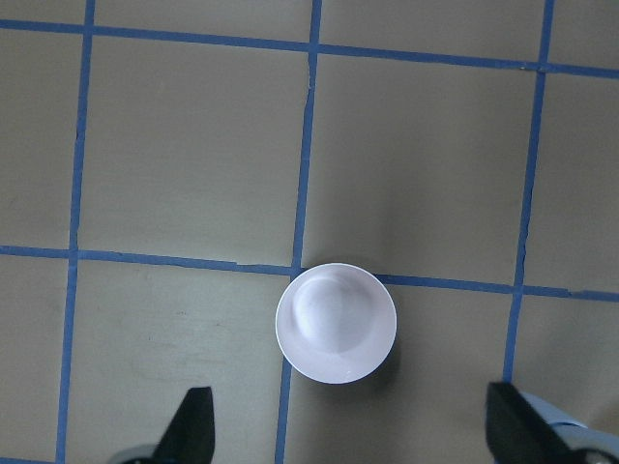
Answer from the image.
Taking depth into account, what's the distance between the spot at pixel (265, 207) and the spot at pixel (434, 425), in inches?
approximately 11.9 inches

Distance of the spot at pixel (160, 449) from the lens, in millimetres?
approximately 111 millimetres

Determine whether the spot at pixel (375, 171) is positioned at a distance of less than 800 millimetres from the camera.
yes

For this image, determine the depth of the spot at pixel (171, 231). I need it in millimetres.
approximately 487 millimetres

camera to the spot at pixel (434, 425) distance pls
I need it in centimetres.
approximately 49.3 centimetres

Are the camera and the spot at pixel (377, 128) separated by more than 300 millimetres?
yes

